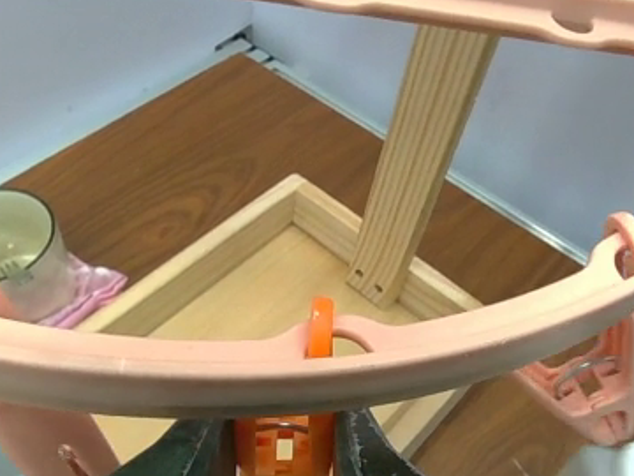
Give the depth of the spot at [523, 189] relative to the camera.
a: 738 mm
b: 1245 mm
a
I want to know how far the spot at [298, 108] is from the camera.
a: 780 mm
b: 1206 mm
a
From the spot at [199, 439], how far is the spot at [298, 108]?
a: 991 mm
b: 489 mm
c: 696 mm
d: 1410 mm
c
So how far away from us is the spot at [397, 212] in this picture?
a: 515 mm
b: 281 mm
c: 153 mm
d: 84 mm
a
